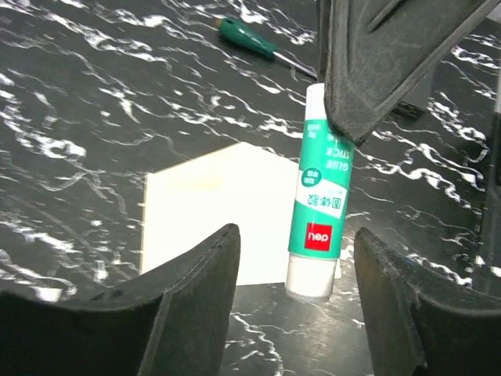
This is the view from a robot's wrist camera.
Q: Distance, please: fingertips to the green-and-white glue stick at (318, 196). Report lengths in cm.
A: 3.9
